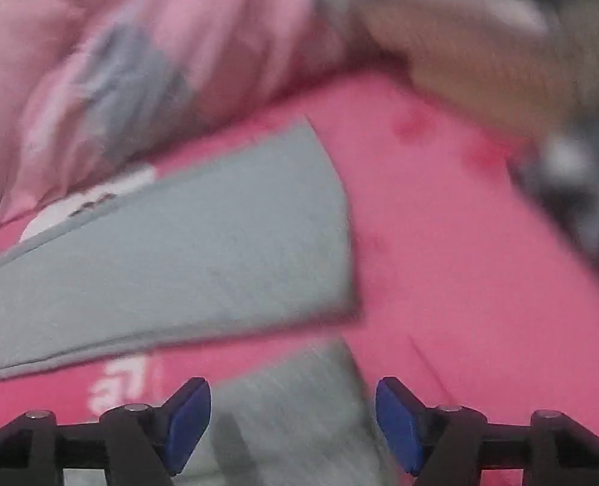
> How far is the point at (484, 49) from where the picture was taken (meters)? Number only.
0.284
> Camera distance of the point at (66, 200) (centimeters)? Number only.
51.0
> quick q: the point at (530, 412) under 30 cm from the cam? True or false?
true
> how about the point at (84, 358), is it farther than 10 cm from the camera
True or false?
true
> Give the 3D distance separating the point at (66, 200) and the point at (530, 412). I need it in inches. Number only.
21.1
